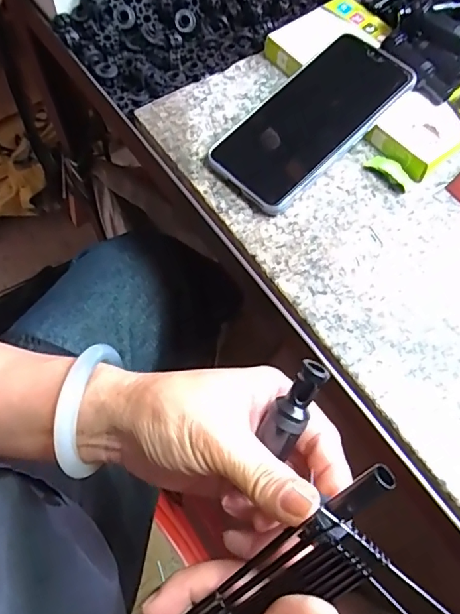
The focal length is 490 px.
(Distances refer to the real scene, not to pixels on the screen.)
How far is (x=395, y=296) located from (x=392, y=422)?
8.5cm

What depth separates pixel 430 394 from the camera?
0.30m

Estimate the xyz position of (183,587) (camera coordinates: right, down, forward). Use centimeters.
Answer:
(-2.1, 12.8, 22.3)

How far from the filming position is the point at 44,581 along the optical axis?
0.28 meters

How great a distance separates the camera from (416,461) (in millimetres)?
283

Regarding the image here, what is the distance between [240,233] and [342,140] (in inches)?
3.98

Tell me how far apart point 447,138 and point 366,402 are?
0.21 meters

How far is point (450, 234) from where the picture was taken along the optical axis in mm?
349

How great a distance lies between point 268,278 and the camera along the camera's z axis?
0.33 metres

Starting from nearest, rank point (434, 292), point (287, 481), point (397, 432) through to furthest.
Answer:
point (287, 481)
point (397, 432)
point (434, 292)

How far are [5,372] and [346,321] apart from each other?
204mm

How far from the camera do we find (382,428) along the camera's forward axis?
293 mm

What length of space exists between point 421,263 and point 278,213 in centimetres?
10.5

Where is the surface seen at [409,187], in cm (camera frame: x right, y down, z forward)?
(13.3, -8.9, 36.2)

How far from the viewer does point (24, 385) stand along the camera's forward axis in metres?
0.25

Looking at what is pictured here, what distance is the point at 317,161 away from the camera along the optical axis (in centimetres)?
35.0

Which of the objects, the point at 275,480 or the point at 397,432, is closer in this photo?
the point at 275,480

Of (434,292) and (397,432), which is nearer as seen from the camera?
(397,432)

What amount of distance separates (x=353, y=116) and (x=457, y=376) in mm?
198

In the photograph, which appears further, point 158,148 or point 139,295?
point 139,295

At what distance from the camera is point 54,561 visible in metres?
0.30

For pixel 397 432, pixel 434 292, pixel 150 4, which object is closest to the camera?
pixel 397 432

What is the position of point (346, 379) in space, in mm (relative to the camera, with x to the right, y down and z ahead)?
(73, 45, 303)
